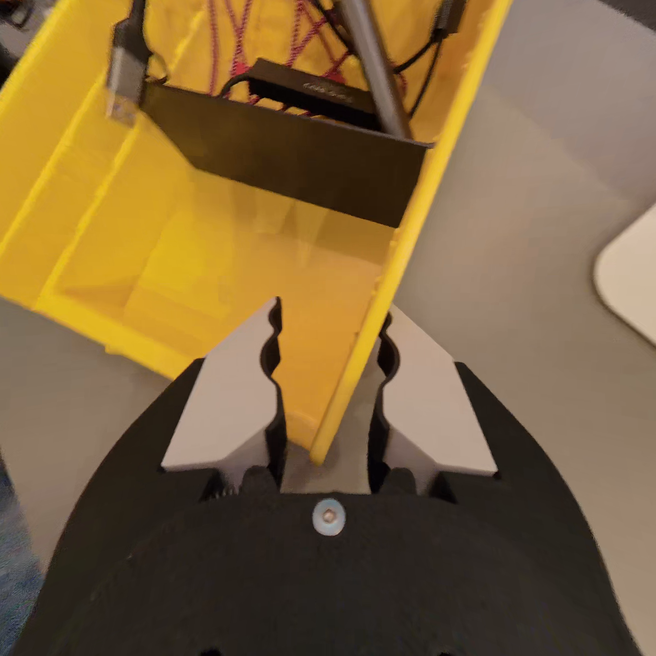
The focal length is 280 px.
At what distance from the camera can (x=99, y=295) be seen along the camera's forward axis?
0.644 ft

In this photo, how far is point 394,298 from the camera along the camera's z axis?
191mm

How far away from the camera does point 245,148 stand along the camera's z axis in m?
0.176

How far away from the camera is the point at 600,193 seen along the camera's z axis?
0.181m

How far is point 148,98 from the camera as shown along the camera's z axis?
0.164m

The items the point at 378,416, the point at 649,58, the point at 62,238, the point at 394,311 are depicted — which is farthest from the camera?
the point at 649,58

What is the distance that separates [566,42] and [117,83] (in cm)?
30.7

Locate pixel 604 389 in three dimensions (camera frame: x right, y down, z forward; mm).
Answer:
(161, 36, 160)

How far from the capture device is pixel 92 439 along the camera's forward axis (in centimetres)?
20.7

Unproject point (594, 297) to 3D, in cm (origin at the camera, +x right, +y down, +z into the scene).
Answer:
(16.5, -1.9, 17.0)

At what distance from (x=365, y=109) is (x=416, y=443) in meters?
0.169

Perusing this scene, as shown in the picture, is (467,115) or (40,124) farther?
(467,115)

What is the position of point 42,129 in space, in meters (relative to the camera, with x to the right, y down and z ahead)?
(-0.152, -0.106, 0.147)

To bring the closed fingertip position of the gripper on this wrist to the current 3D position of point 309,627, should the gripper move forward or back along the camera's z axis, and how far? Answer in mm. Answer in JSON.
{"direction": "back", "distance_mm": 114}

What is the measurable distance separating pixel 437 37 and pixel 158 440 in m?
0.243

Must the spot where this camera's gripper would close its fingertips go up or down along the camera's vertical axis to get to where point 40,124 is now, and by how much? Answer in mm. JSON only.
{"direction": "up", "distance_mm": 93}

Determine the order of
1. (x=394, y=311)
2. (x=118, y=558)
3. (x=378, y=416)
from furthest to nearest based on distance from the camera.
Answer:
(x=394, y=311)
(x=378, y=416)
(x=118, y=558)

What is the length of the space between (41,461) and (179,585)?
0.265 metres

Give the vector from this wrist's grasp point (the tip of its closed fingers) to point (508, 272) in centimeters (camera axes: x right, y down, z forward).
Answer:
(11.9, -2.2, 2.9)

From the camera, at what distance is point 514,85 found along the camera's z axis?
8.08 inches

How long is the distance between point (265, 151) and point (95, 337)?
15.1 cm

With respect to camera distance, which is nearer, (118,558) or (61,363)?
(118,558)

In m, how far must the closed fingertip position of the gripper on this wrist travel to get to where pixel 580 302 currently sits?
0.158

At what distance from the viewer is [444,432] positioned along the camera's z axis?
2.73 inches

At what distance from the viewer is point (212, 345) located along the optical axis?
20.1cm

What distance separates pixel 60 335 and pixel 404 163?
0.951ft

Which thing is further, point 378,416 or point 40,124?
point 40,124
